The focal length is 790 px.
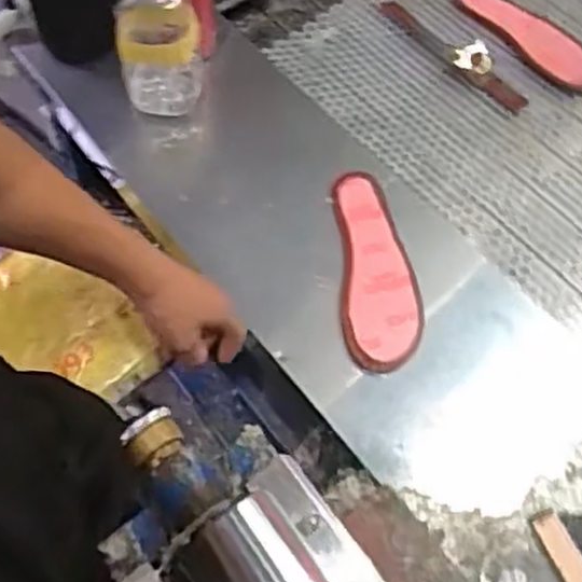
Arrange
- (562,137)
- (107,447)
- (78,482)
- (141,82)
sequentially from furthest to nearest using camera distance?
(562,137)
(141,82)
(107,447)
(78,482)

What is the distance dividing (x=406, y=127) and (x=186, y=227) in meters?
0.321

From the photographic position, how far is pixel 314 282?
2.812 ft

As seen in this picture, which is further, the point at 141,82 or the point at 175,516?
the point at 141,82

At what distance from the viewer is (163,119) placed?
3.110ft

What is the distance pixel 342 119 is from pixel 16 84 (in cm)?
42.1

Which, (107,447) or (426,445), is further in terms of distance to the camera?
(426,445)

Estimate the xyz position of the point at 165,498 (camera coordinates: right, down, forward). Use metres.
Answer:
(-0.072, 0.114, 0.480)

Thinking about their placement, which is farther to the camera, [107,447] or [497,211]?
[497,211]

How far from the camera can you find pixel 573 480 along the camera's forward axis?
785mm

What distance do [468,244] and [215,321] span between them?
0.363 m

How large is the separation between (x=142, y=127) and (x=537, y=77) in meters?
0.515

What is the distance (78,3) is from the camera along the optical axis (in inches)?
37.36

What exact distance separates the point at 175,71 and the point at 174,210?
0.161 metres

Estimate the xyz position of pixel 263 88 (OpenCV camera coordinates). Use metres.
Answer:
(-0.036, -0.264, 1.004)

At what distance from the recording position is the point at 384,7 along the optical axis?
1.063 m

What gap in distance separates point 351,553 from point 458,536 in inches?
11.73

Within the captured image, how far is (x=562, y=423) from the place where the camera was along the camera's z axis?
0.827 meters

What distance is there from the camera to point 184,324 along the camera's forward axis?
66.3cm

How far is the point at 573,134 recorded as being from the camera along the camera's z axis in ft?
3.281

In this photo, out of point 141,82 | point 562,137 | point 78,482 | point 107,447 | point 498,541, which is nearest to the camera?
point 78,482

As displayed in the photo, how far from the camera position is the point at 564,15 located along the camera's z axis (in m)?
1.089

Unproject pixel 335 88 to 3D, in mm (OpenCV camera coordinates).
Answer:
(59, -267, 1017)
